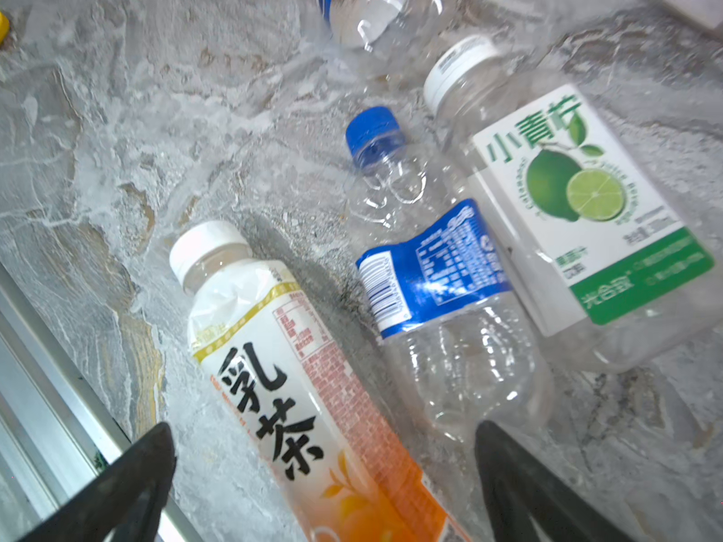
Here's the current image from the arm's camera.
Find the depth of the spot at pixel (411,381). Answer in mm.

136 mm

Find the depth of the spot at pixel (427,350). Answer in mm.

134 mm

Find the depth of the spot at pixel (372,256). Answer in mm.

149 mm

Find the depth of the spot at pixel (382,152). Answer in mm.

162 mm

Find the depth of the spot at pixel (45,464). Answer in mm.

165 mm

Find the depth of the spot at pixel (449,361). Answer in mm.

131 mm

